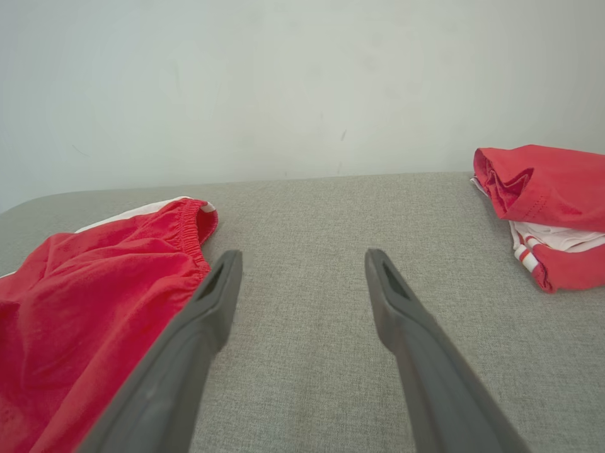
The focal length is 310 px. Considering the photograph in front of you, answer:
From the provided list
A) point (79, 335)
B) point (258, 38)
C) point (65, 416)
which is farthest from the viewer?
point (258, 38)

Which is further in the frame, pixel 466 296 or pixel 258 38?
pixel 258 38

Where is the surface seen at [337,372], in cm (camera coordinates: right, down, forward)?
(2.1, 9.0, 18.8)

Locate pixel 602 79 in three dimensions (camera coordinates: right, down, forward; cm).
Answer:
(39.7, -19.5, 37.4)

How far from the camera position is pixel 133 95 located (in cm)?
53.7

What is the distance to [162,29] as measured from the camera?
1.496 ft

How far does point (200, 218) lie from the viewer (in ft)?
0.989

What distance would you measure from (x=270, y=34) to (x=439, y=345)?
475 mm

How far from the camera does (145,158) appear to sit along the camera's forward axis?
62.1 centimetres

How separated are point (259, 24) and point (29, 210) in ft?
1.510

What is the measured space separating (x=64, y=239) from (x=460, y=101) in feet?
1.677

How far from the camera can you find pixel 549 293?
0.200m

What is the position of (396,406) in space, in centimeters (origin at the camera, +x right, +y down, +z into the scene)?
(5.2, 10.0, 16.8)

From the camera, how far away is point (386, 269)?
0.318ft

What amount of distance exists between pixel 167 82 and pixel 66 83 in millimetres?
207

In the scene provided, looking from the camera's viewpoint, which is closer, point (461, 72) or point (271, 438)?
point (271, 438)

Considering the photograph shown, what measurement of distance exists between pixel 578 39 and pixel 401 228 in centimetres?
35.7

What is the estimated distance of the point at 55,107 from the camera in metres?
0.587

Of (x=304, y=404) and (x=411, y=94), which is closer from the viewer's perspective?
(x=304, y=404)

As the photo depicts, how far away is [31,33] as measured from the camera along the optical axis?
1.642 feet

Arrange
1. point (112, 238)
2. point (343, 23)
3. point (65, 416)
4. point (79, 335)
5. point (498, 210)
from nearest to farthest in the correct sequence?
point (65, 416) → point (79, 335) → point (498, 210) → point (112, 238) → point (343, 23)

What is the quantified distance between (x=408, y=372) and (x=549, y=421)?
5.59 inches

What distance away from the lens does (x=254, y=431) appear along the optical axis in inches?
6.76
